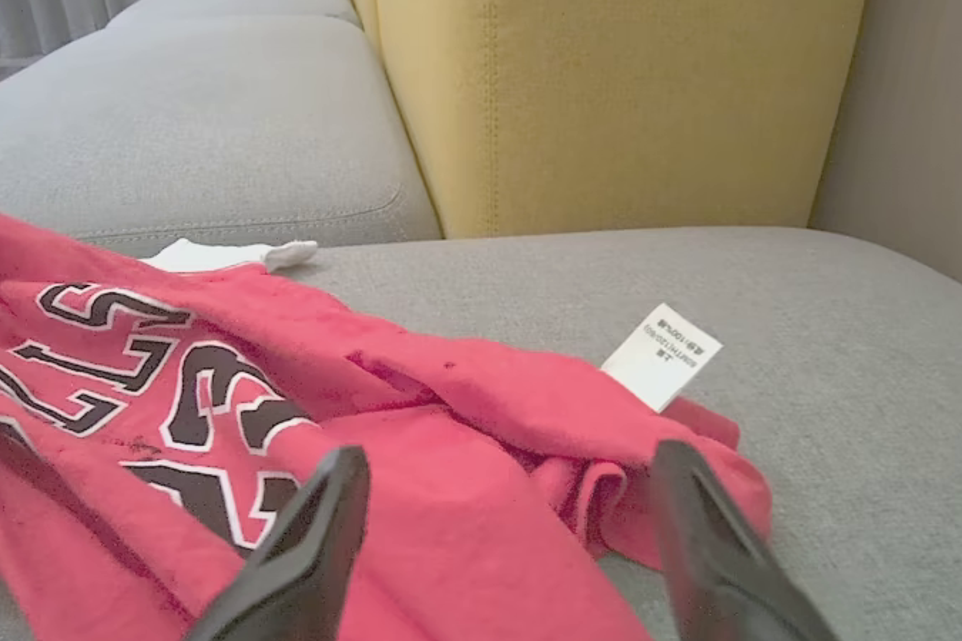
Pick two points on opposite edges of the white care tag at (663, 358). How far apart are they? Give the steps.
Physical size ≈ 2.4 cm
Endpoints: (634, 332), (688, 381)
Apparent size = √((688 − 634)² + (381 − 332)²) = 73 px
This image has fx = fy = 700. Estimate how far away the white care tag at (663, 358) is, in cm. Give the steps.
Depth = focal length × physical size / apparent size = 700 × 2.4 / 73 = 23.0 cm
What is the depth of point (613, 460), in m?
0.20
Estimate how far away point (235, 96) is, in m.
0.76
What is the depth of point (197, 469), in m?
0.22
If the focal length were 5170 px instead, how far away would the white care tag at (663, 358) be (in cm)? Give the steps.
Depth = focal length × physical size / apparent size = 5170 × 2.4 / 73 = 170.0 cm
